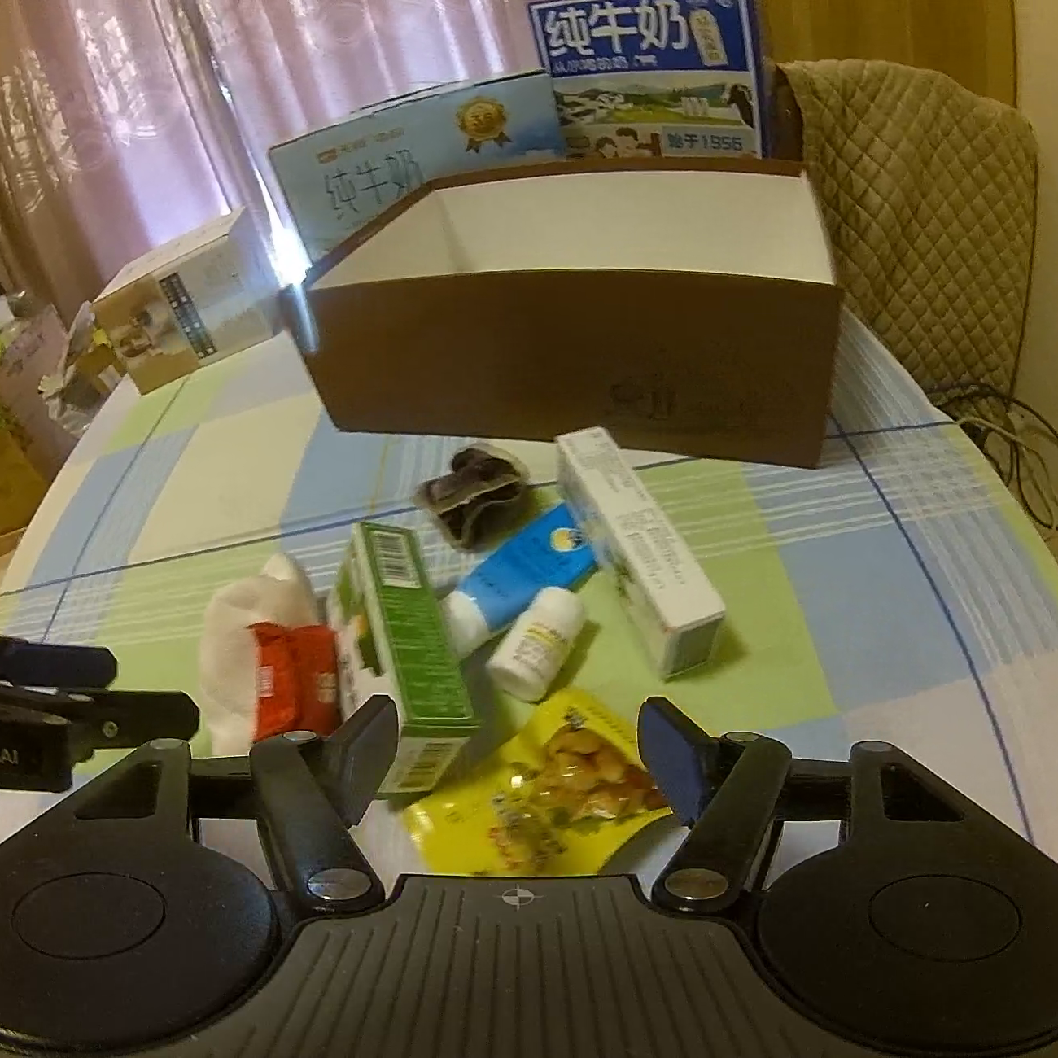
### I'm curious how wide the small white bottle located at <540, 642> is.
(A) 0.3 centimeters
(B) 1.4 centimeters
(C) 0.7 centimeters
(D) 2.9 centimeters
D

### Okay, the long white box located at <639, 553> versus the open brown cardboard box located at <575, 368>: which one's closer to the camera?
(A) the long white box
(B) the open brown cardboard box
A

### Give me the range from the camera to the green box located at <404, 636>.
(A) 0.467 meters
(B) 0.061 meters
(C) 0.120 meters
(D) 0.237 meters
D

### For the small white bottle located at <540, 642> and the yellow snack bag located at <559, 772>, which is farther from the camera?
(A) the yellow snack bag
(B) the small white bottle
B

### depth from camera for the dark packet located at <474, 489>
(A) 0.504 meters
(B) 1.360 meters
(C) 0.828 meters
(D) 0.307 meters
D

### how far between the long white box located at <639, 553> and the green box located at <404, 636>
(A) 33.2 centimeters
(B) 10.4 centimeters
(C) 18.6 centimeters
B

